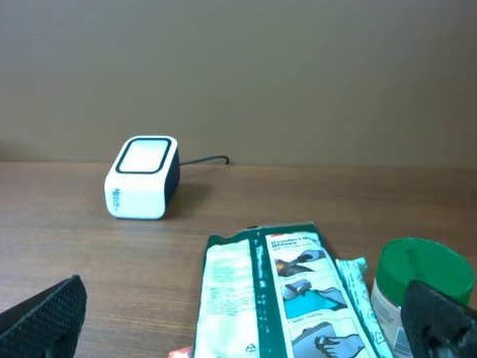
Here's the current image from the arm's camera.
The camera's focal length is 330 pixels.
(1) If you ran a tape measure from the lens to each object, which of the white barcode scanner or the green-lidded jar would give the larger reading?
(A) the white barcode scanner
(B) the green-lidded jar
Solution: (A) the white barcode scanner
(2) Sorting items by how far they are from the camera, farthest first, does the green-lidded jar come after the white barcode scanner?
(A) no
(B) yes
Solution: (B) yes
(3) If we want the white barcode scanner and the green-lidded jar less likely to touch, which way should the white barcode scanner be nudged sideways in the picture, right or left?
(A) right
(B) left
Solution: (B) left
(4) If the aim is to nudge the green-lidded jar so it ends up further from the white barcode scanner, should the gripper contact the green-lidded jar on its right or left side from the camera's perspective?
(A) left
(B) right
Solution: (A) left
